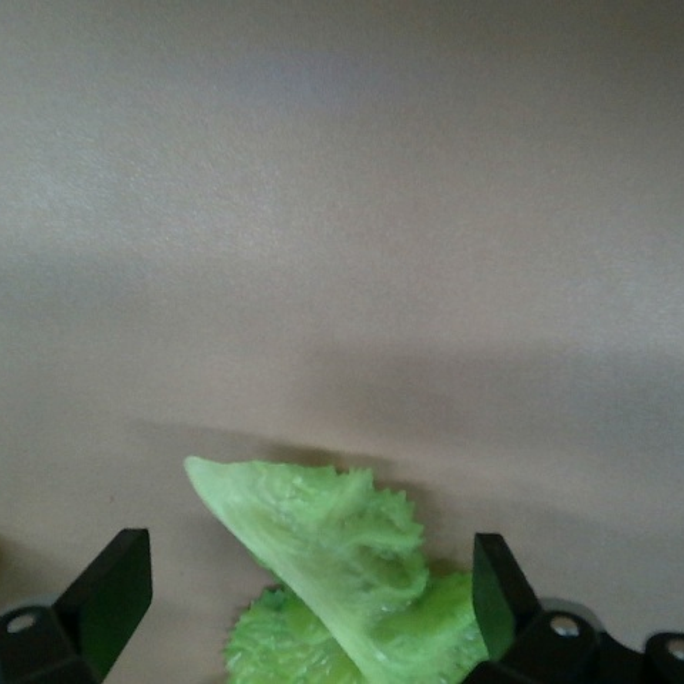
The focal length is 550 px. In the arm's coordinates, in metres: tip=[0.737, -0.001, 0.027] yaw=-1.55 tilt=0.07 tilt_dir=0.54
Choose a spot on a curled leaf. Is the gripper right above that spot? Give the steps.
Curled leaf: pixel (335, 570)
Spot straight below the gripper: (316, 545)
Offset right in the image ≈ 0.006 m
Offset up in the image ≈ -0.005 m
Image right, in the arm's axes = (cos(yaw), sin(yaw)) = (cos(-1.55), sin(-1.55)) = (0.021, -1.000)
Image up, in the arm's axes = (-sin(yaw), cos(yaw)) = (1.000, 0.021)
Move = offset right * image right + offset up * image up = 0.006 * (0.021, -1.000) + (-0.005) * (1.000, 0.021) = (-0.005, -0.006) m
New position = tip + move = (0.737, -0.001) + (-0.005, -0.006) = (0.732, -0.007) m
Distance to move = sqrt((-0.005)^2 + (-0.006)^2) = 0.008 m
Lined up (within 0.02 m)? 0.008 < 0.02, so yes
